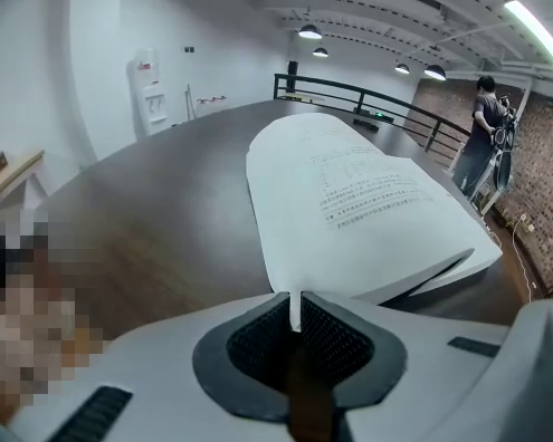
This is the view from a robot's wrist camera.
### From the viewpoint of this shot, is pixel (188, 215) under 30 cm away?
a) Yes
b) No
a) Yes

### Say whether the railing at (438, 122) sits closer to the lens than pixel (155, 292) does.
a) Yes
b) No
b) No

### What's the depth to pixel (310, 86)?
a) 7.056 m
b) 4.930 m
b) 4.930 m

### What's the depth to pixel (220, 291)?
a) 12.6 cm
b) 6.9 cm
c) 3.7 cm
a) 12.6 cm

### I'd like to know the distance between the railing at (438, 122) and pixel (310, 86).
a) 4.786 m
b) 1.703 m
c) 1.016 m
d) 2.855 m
a) 4.786 m

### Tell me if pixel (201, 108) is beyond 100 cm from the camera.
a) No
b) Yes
b) Yes

